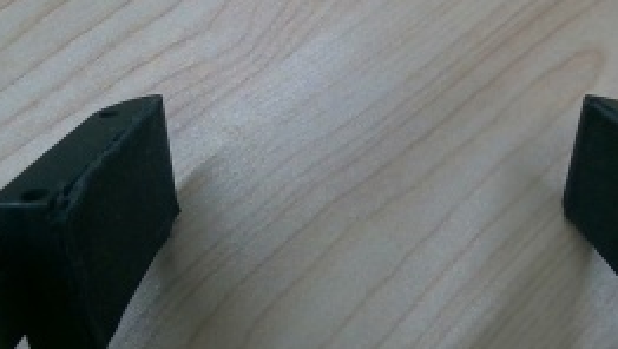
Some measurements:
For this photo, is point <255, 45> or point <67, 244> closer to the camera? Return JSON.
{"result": "point <67, 244>"}

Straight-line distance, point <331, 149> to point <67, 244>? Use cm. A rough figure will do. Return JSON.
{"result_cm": 6}

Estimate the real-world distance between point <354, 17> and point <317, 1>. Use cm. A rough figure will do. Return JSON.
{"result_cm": 1}

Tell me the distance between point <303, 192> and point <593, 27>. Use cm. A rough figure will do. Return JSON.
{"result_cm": 8}

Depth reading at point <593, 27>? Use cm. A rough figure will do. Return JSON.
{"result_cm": 12}

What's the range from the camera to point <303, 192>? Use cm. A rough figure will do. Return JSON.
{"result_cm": 11}

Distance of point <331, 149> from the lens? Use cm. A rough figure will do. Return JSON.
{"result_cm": 11}

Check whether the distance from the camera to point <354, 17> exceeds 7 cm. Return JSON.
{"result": true}

